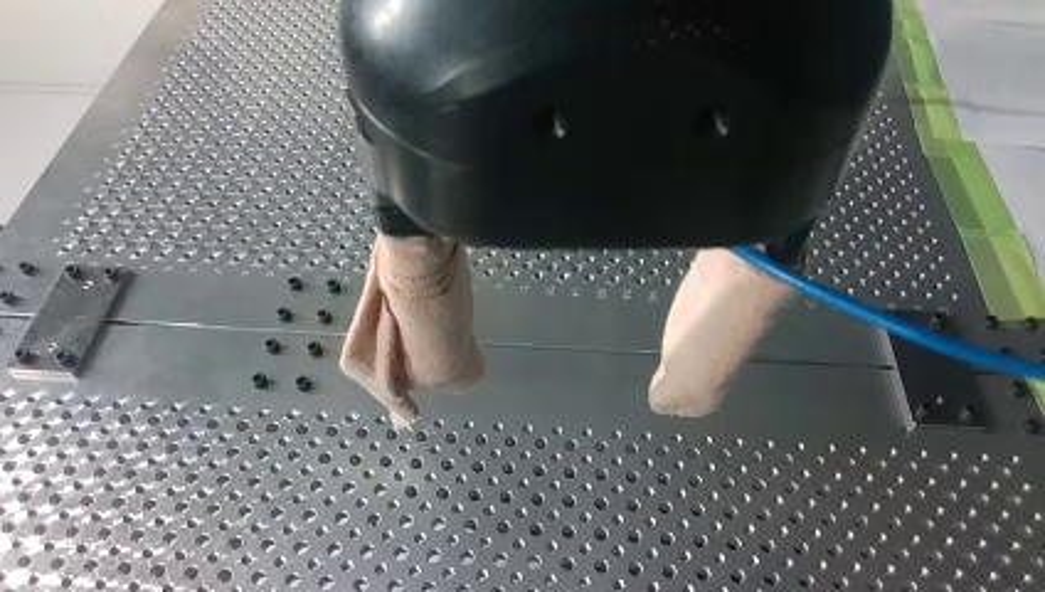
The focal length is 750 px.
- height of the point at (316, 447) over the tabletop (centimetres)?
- 0.0 cm
